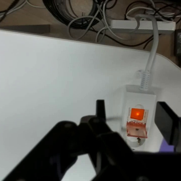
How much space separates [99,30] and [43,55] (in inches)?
30.46

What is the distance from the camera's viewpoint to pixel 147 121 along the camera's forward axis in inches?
12.43

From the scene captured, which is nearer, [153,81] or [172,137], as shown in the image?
[172,137]

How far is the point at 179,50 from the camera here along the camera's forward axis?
1011 millimetres

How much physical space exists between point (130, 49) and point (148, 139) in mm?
188

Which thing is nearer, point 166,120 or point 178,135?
point 178,135

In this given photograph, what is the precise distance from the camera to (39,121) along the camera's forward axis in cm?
38.6

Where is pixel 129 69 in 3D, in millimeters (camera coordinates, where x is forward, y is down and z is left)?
(322, -37, -68)

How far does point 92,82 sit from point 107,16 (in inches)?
30.43

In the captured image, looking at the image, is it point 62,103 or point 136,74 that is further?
point 62,103

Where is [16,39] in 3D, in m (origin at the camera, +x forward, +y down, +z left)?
(0.329, -0.089, 0.130)

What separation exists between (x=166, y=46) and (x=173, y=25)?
14.8 cm

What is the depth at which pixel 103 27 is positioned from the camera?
1.039m

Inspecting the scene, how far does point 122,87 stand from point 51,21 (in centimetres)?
92.7

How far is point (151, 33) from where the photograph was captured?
103.4cm

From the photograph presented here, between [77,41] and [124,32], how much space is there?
782 mm

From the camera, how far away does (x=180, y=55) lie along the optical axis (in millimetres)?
1028

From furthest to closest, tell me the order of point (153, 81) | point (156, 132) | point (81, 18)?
point (81, 18), point (156, 132), point (153, 81)

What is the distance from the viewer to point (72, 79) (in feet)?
1.126

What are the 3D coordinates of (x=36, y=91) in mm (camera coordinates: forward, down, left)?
(361, 1, 104)

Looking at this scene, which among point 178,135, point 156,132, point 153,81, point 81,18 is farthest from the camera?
point 81,18

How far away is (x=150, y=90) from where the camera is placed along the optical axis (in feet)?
1.014

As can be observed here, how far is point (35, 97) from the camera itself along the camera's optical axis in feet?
1.203
